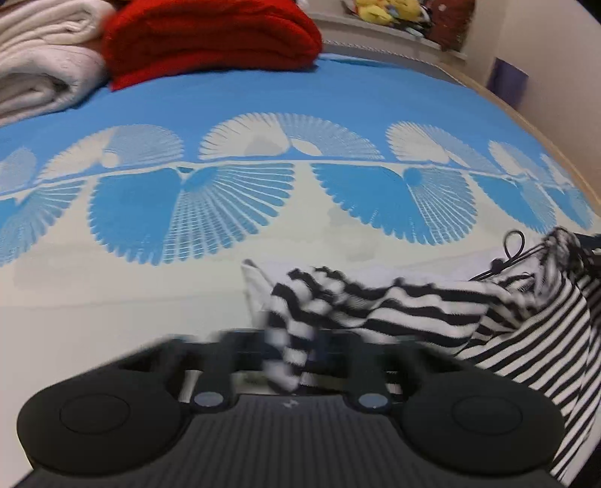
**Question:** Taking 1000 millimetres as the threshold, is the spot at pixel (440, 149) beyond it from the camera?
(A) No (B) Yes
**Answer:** A

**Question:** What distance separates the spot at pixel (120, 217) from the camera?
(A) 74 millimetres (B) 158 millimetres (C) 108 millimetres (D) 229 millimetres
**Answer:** D

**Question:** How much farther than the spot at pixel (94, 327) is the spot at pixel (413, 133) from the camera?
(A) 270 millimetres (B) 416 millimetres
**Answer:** A

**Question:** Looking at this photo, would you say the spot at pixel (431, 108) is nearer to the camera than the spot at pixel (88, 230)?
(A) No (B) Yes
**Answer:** A

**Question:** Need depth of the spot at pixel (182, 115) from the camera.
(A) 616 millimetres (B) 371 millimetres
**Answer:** B

